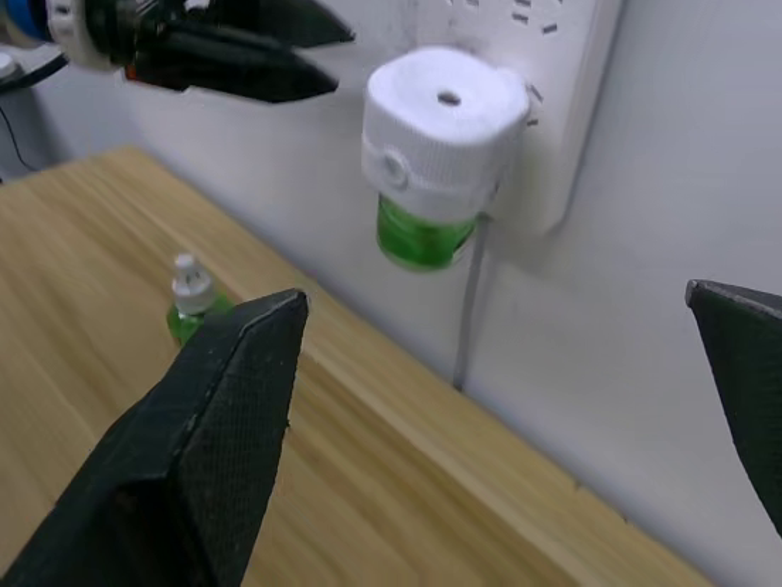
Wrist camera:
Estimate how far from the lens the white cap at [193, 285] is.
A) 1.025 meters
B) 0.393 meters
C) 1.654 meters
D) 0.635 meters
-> B
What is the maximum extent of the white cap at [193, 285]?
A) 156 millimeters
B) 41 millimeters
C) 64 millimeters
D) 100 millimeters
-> B
